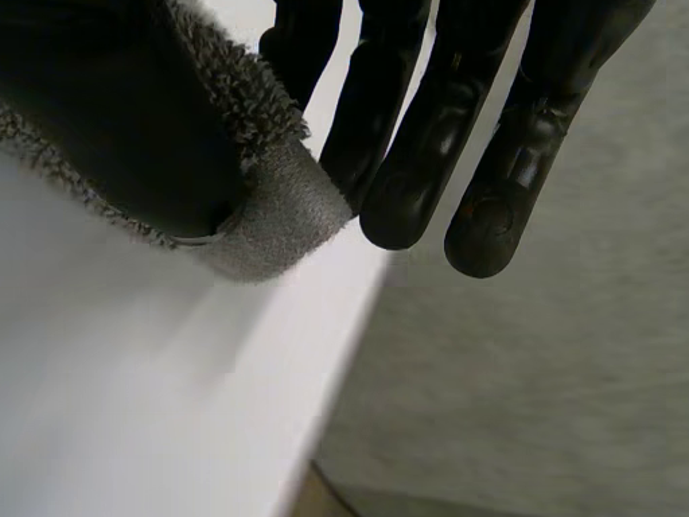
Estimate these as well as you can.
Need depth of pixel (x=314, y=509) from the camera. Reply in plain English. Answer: In camera coordinates, pixel (x=314, y=509) has a depth of 118.3 cm.
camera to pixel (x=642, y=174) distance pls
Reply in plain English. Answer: Pixel (x=642, y=174) is at a depth of 64.1 cm.
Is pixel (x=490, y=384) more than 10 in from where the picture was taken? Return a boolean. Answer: true
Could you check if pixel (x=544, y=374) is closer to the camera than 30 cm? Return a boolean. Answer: false
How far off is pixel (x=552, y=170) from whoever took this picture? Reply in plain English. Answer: Pixel (x=552, y=170) sits 66.9 cm from the camera.
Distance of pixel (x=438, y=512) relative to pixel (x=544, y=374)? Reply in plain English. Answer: A string stretched from pixel (x=544, y=374) to pixel (x=438, y=512) would measure 51.5 cm.
